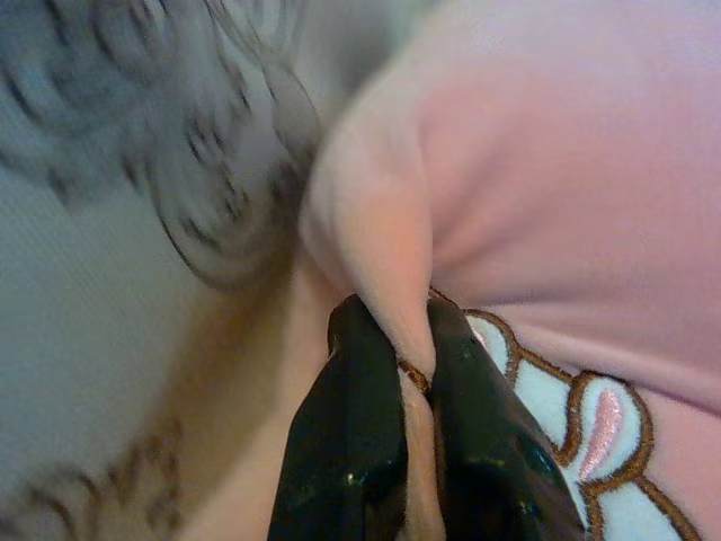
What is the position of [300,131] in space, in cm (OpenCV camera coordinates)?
(-1.9, -4.2, 13.8)

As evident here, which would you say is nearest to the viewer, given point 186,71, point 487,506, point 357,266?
point 487,506

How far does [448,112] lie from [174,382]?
8.6cm

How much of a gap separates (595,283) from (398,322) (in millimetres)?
51

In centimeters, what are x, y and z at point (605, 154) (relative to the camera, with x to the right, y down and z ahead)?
(5.1, -2.5, 9.6)

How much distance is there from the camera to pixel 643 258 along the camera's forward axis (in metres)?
0.095

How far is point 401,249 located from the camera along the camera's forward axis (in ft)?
0.259

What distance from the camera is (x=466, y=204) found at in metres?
0.096

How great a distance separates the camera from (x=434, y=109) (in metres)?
0.097

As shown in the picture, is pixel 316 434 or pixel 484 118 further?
pixel 484 118

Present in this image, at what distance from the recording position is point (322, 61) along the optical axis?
0.153 meters

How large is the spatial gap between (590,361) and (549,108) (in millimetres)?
55

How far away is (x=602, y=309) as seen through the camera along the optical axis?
9.8 centimetres

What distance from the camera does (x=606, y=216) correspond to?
9.6 centimetres

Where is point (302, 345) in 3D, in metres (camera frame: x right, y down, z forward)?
(-0.016, 0.019, 0.118)

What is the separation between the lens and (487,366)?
0.225 ft

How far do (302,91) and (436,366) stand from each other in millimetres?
103

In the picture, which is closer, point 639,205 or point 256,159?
point 639,205

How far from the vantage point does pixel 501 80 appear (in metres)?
0.099

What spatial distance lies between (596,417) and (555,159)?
0.055 metres

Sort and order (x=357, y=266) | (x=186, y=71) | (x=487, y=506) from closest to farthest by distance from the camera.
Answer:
1. (x=487, y=506)
2. (x=357, y=266)
3. (x=186, y=71)

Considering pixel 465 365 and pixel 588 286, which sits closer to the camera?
pixel 465 365

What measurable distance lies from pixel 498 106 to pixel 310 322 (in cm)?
6.7
